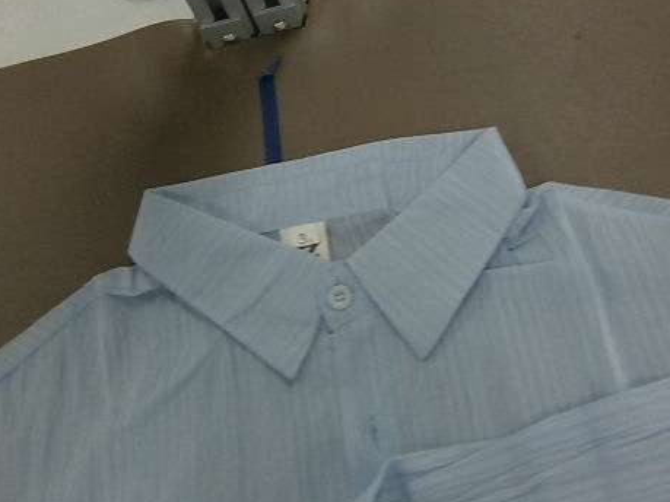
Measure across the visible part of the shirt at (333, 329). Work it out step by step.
Real size ≈ 17.4 cm
Edge pixels: (298, 161), (367, 488)
Size in pixels = sqrt((367 - 298)^2 + (488 - 161)^2) = 334 px
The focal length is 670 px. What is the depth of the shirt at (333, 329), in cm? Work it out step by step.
Depth = focal length * real size / size in pixels = 670 * 17.4 / 334 = 34.9 cm
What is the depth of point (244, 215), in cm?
38.3
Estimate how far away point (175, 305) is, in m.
0.368
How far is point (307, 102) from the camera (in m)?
0.407
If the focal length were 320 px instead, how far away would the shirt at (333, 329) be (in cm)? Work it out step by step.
Depth = focal length * real size / size in pixels = 320 * 17.4 / 334 = 16.7 cm
